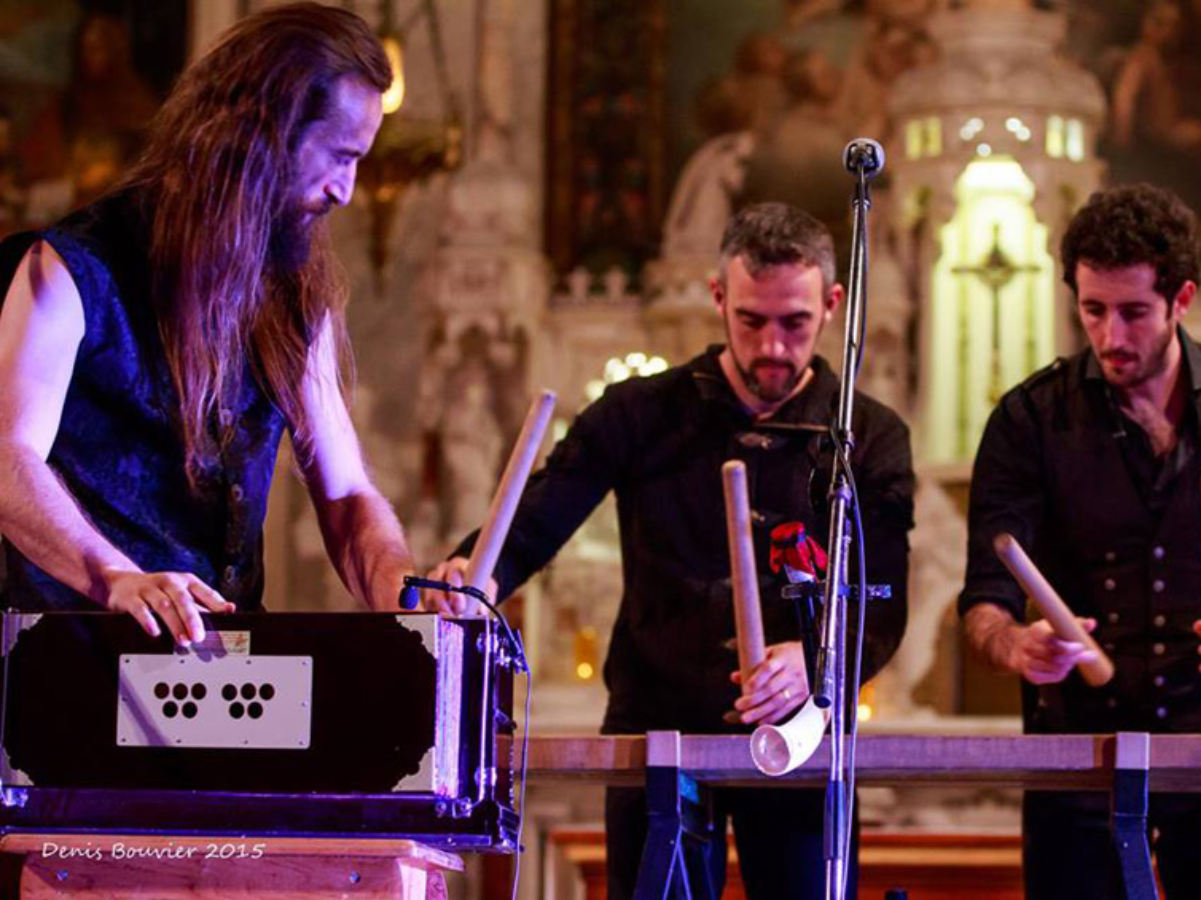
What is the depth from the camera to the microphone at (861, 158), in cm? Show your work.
Edges: (841, 157), (885, 157)
True size across the line of sight ~ 5.7 cm
Size in the image = 885 - 841 = 44 px
Focal length ~ 3380 px
Depth = focal length * true size / size in the image = 3380 * 5.7 / 44 = 437.9 cm
